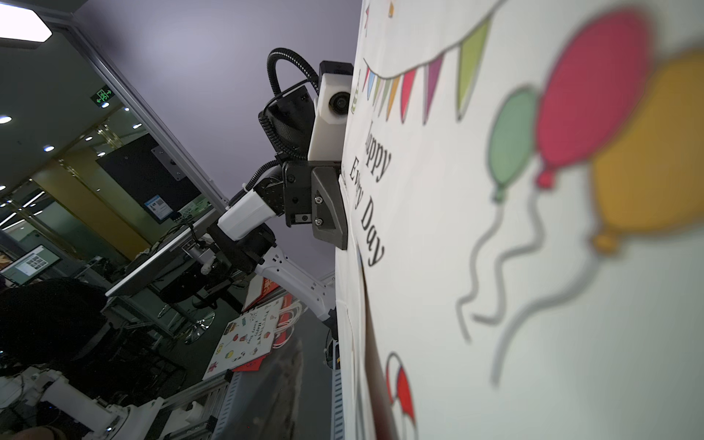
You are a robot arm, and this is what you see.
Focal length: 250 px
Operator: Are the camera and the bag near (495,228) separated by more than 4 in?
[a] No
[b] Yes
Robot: [a]
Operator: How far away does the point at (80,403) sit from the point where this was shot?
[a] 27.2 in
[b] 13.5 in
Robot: [a]
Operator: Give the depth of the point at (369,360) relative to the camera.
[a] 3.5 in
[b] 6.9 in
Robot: [a]
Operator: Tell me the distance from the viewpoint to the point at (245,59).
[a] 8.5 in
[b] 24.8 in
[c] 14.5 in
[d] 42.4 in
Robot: [b]
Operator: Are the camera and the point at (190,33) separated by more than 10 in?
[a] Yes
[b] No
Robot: [a]
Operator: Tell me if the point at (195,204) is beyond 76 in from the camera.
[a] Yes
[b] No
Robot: [b]
